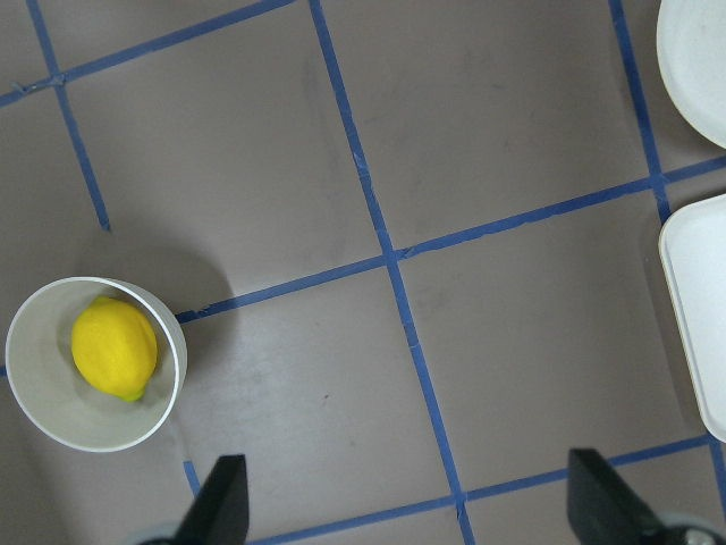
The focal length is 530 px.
(1) How wide is the lemon near (115,346) where the fingers would close on it?
1) 7.8 cm
2) 4.0 cm
Solution: 1)
(2) Depth to the lemon near (115,346), please.
1) 23.3 cm
2) 44.0 cm
3) 12.4 cm
Solution: 2)
(3) depth from camera for the bowl near (45,414)
1) 75.3 cm
2) 45.2 cm
Solution: 2)
